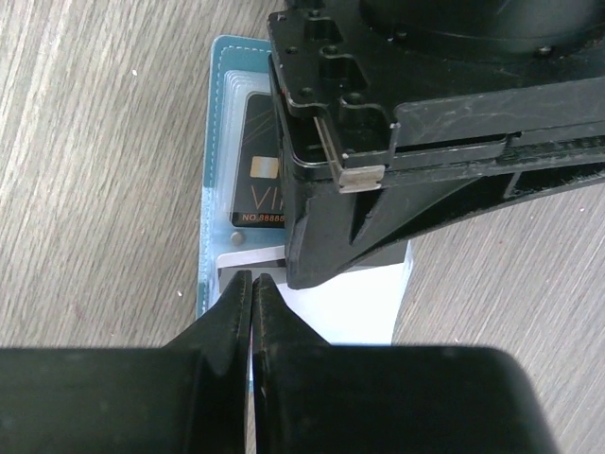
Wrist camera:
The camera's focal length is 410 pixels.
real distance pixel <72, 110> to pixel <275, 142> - 7.7 centimeters.
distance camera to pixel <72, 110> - 14.3 centimeters.
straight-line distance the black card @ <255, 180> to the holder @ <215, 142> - 2.2 centimeters.
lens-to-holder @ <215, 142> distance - 15.9 centimeters.
